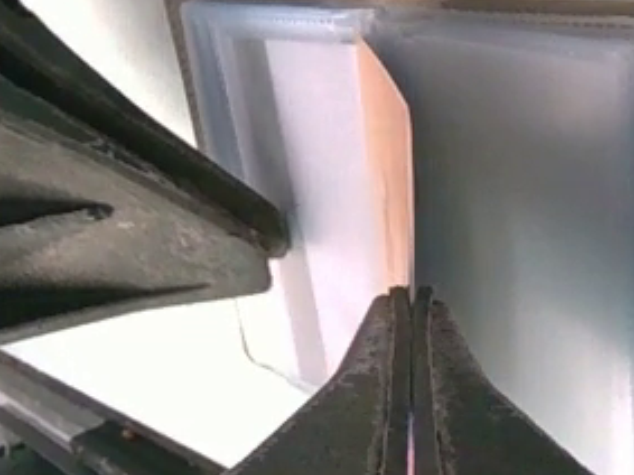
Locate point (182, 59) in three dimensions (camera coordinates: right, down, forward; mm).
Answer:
(-32, -44, 241)

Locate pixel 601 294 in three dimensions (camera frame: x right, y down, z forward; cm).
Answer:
(4.5, 0.9, 14.9)

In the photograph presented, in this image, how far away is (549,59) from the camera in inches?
5.60

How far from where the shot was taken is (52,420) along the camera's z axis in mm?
515

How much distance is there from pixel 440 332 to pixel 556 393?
0.05m

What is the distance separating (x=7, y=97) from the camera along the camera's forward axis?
0.641 feet

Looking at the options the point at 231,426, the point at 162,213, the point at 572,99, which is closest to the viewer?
the point at 572,99

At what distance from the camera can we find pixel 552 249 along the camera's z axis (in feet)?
0.51

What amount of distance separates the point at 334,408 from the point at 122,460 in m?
0.37

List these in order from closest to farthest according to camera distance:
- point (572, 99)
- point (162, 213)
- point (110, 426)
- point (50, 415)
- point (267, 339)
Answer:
1. point (572, 99)
2. point (162, 213)
3. point (267, 339)
4. point (110, 426)
5. point (50, 415)

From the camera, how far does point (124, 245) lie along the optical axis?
0.681ft

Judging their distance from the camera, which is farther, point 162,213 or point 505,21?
point 162,213

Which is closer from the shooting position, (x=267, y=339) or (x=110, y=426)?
(x=267, y=339)

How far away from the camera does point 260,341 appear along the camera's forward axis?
0.26 meters

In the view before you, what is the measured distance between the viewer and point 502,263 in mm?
166

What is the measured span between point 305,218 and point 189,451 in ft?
0.60

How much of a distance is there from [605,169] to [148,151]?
0.11 m

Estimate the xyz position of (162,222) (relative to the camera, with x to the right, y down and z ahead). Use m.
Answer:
(-0.031, -0.003, 0.203)

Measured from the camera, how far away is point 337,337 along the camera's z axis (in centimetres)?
22.1

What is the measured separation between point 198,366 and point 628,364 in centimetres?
20.3

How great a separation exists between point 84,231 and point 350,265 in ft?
0.18

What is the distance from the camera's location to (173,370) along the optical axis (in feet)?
1.16

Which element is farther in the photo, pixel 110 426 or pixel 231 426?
pixel 110 426
